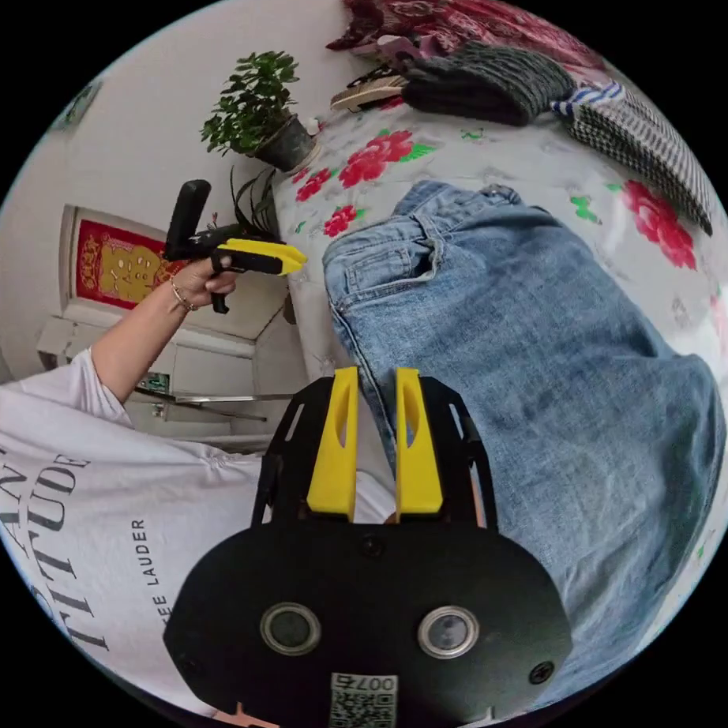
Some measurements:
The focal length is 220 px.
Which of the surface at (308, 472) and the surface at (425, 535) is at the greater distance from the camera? surface at (308, 472)
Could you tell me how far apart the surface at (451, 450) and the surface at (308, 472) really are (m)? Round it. 0.05
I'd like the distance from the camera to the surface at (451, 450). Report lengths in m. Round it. 0.07
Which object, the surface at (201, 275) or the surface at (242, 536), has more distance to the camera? surface at (201, 275)
